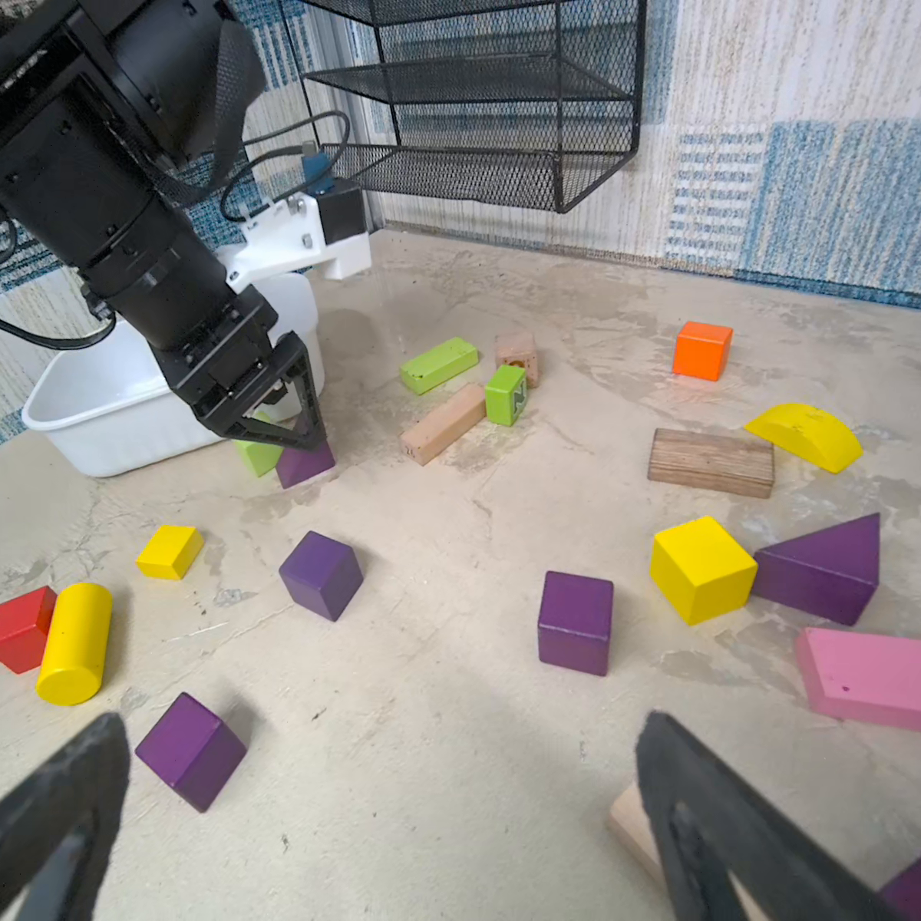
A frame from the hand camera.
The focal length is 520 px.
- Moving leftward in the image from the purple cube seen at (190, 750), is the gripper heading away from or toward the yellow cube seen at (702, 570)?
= away from
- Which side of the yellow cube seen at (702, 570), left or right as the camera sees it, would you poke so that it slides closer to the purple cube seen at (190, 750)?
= right
